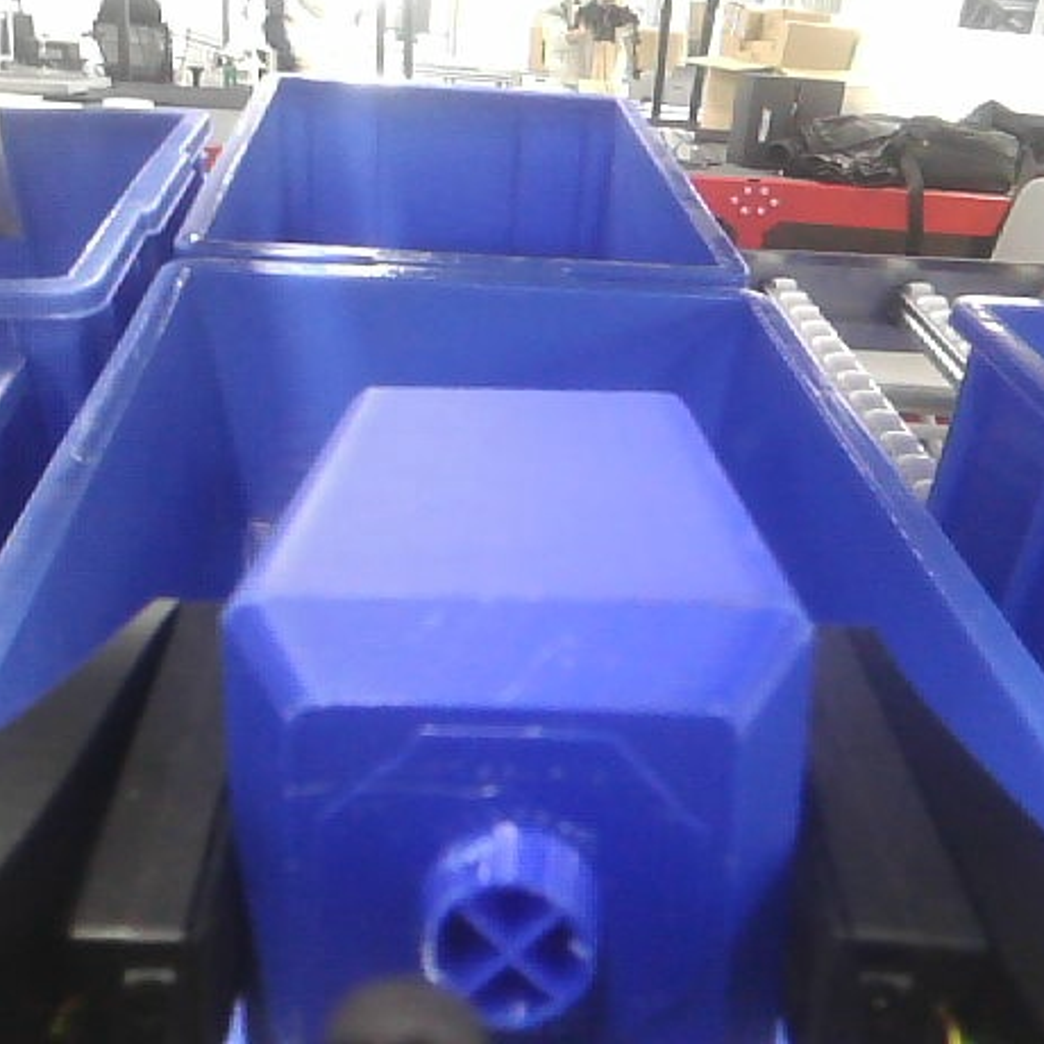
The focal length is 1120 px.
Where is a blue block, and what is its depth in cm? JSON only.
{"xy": [518, 629], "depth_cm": 7.9}
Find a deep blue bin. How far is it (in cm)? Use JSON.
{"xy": [225, 386], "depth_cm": 63.0}
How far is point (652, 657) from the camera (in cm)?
7.7
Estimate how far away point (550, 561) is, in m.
0.087
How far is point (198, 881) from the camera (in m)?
0.080
